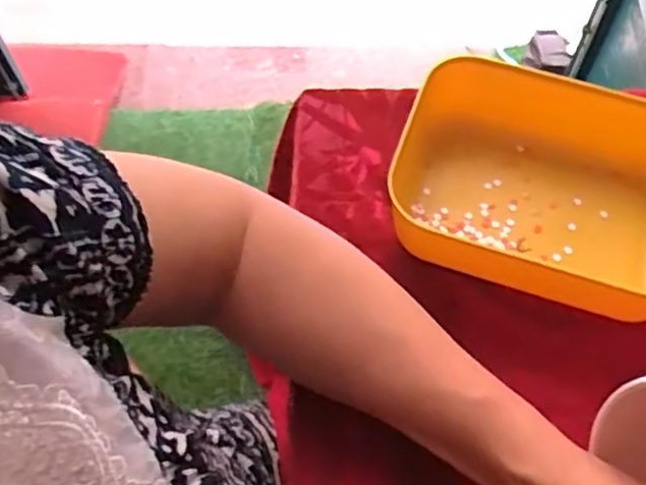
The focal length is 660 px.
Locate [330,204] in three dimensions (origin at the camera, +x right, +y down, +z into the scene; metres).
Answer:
(0.005, -0.026, 0.442)

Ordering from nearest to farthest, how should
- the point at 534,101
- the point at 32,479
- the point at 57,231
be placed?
the point at 32,479 < the point at 57,231 < the point at 534,101

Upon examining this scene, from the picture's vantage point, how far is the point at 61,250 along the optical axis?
258 millimetres

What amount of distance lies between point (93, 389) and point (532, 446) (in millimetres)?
189

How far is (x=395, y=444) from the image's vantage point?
35.8cm

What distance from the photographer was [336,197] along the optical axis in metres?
0.44

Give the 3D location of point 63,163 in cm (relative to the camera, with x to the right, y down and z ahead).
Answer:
(-10.7, -3.3, 28.1)

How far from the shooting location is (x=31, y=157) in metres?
0.27

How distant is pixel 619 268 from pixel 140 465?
0.30 metres

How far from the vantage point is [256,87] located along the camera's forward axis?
162.8 cm

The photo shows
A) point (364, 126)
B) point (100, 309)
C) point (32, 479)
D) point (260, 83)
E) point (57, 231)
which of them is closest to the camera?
point (32, 479)

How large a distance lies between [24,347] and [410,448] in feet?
0.68

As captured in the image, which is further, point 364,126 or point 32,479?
point 364,126

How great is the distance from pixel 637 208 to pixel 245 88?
51.06 inches

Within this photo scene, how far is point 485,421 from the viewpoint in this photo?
1.010 feet

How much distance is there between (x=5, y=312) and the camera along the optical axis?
0.23 metres

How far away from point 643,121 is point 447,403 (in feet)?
0.77

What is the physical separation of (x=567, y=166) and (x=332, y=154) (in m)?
0.16

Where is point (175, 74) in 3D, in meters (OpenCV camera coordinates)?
(-0.357, -0.409, 1.620)

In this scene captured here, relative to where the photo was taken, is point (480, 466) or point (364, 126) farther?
point (364, 126)

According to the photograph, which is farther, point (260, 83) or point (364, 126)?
point (260, 83)

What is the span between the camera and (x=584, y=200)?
1.432 feet

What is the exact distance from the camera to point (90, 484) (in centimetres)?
23.8
